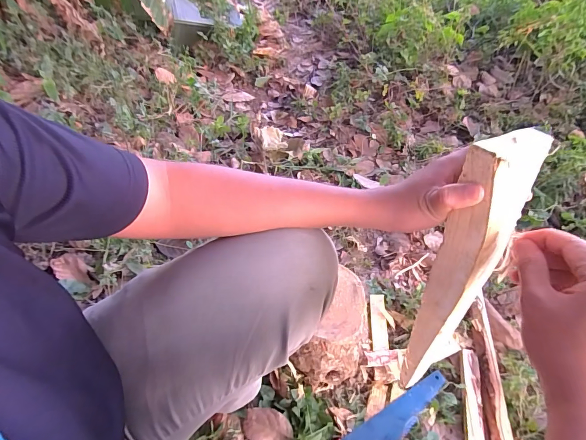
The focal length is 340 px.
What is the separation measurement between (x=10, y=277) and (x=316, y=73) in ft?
5.499

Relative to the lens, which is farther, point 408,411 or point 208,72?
point 208,72

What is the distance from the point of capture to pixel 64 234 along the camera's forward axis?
31.5cm

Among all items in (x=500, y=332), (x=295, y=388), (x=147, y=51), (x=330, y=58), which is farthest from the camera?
(x=330, y=58)

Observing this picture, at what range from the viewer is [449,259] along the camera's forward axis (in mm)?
341

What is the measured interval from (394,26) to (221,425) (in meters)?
1.637

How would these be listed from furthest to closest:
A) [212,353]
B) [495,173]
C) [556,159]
[556,159]
[212,353]
[495,173]

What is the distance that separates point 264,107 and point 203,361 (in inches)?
51.14

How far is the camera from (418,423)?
0.703 metres

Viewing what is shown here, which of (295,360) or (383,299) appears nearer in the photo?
(295,360)

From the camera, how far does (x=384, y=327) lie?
2.734 ft

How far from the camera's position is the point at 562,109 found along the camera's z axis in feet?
4.520

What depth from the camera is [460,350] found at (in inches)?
32.32

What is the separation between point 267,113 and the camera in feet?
4.807

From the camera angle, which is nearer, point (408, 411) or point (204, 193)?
point (204, 193)

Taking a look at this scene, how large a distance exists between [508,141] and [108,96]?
1138 millimetres

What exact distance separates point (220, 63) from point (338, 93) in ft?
2.045

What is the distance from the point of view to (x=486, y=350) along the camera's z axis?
800mm

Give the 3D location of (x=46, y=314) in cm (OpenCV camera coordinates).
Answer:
(-19.0, 7.3, 25.9)

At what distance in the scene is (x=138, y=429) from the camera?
392mm

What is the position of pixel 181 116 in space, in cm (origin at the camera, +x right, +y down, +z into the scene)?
(-41.8, -38.5, 126.6)

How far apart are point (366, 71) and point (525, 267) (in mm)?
1431

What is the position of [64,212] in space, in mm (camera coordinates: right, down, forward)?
(-192, -7, 283)
